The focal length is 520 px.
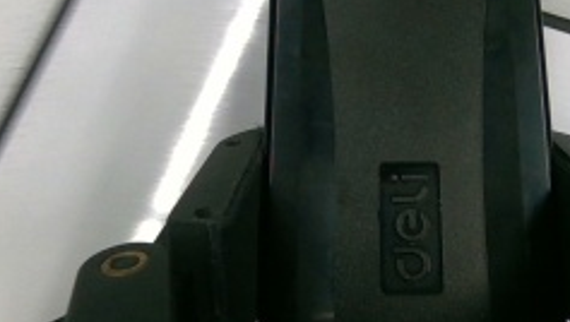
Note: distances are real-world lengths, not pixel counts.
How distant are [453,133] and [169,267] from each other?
45mm

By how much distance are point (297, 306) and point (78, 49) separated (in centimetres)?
9.1

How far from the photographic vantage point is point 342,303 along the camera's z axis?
0.07 metres

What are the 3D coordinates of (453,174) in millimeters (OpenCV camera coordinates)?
(26, 2, 77)

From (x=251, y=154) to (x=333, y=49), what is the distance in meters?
0.02

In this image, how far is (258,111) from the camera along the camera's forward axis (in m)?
0.12

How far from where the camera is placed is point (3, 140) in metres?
0.13

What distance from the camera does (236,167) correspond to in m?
0.08

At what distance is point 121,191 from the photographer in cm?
12.5

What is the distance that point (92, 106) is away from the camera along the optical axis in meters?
0.13

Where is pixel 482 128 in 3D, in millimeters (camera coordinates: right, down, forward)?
(30, -5, 77)

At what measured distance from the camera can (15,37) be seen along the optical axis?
0.461ft

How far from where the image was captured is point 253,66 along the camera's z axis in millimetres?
125

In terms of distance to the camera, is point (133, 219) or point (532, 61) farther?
point (133, 219)

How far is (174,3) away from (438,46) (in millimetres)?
76

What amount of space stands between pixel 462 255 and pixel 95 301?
48 mm

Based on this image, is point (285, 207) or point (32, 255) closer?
point (285, 207)

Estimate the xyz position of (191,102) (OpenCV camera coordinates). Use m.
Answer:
(-0.021, -0.014, 0.126)

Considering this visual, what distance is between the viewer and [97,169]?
127mm

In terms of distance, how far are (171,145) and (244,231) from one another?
57 millimetres

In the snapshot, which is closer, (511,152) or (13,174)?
(511,152)
